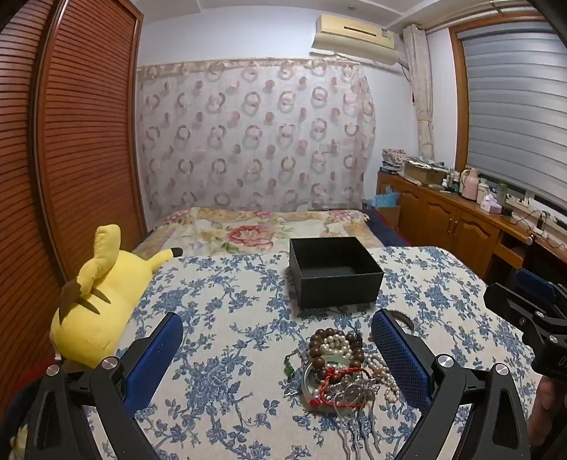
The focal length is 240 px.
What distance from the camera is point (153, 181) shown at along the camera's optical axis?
201.7 centimetres

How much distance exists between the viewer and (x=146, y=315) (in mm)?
300

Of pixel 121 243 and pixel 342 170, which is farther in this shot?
pixel 342 170

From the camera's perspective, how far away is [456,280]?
389 mm

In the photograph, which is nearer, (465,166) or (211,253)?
(211,253)

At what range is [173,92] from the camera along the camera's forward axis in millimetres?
1745

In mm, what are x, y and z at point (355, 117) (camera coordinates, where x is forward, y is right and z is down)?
(2051, 704, -1113)

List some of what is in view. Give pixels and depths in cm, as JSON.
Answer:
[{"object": "yellow plush toy", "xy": [99, 299], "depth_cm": 43.2}]

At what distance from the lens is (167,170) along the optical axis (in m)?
2.004

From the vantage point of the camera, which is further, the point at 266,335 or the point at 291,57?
the point at 291,57

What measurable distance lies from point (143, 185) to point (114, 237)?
1.798 meters

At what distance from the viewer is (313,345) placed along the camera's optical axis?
0.242 m

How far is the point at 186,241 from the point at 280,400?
104.7 centimetres

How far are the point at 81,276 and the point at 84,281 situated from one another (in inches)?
0.65

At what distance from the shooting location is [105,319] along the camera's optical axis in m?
0.397

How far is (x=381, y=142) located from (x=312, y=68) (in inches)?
40.68

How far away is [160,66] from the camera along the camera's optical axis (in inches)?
63.40

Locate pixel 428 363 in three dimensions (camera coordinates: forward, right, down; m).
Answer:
(0.062, 0.053, 0.046)
